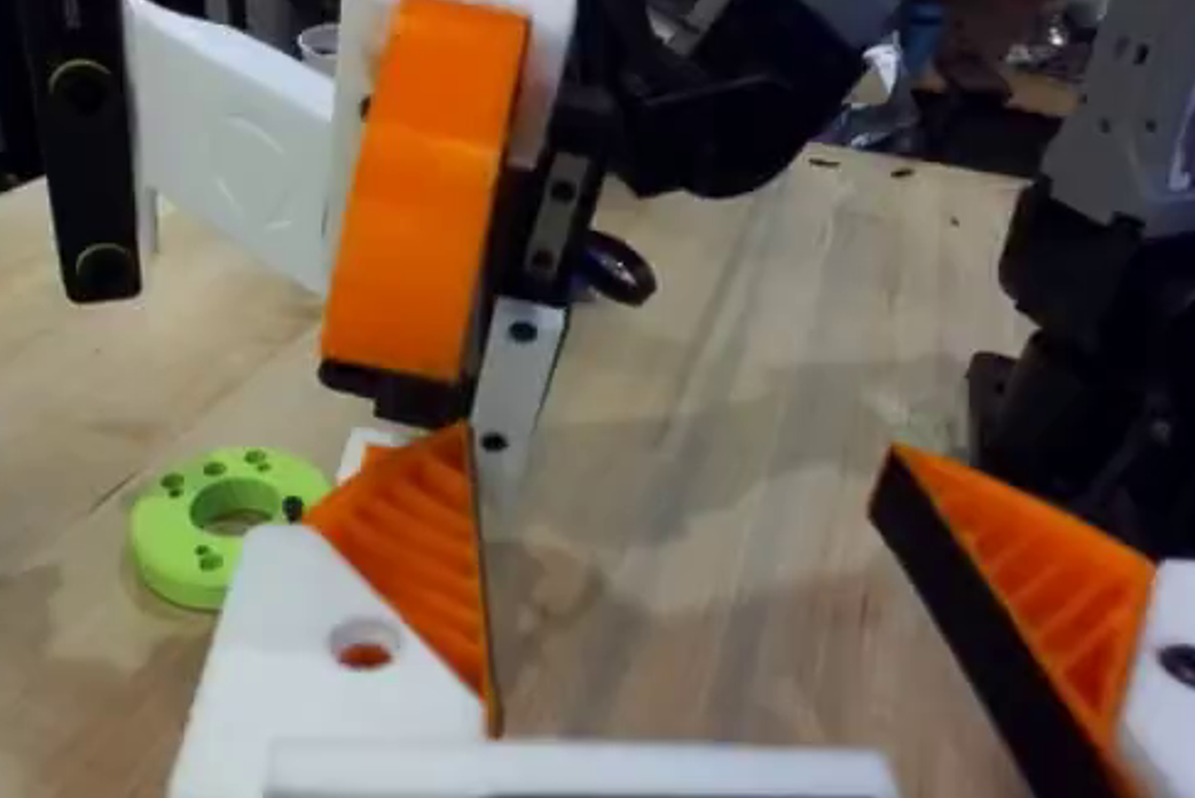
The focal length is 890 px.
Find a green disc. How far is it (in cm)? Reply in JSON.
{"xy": [241, 489], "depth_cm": 40.7}
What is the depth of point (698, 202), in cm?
75.9
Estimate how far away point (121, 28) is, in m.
0.266
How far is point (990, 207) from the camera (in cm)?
78.6
